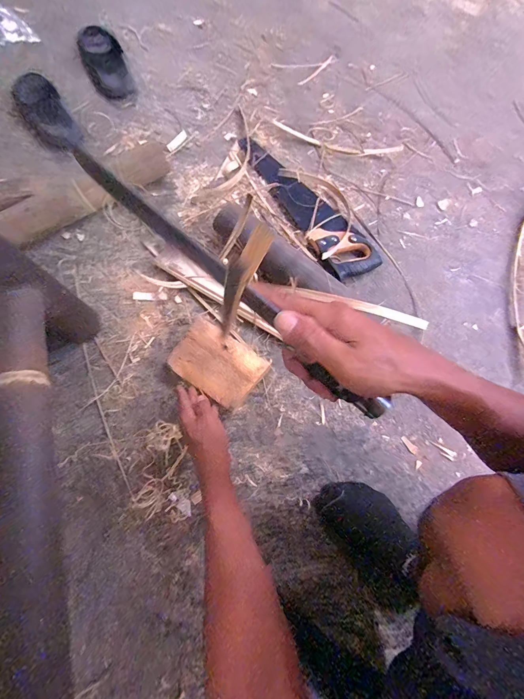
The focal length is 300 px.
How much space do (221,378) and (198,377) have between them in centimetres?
4.2

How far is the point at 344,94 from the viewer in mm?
805

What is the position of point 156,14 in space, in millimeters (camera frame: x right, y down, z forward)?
(-305, -966, 880)

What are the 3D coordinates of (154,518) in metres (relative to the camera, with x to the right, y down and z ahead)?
(-0.186, 0.292, 0.526)

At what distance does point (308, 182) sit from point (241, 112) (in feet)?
0.898

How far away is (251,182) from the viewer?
0.725 metres

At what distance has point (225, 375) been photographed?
22.31 inches

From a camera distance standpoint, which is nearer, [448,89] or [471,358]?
[471,358]

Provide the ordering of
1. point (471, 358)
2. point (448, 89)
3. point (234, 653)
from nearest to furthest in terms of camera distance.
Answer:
point (234, 653), point (471, 358), point (448, 89)

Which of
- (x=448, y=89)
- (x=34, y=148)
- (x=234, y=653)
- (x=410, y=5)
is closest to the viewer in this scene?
(x=234, y=653)

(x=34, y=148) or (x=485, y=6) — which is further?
(x=485, y=6)

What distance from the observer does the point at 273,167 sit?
2.400ft

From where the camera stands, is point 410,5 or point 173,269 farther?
point 410,5

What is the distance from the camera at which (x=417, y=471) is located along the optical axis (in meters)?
0.561

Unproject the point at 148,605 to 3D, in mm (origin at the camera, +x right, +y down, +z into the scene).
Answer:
(-189, 427, 508)

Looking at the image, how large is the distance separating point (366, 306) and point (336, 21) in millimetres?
922

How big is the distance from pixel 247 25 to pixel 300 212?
2.250ft

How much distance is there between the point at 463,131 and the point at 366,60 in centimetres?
34.5

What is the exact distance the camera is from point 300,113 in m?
0.786

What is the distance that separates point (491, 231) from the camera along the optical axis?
703mm

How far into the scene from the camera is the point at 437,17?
2.963 feet

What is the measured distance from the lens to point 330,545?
0.524 m

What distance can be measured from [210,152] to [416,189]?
50.8 cm
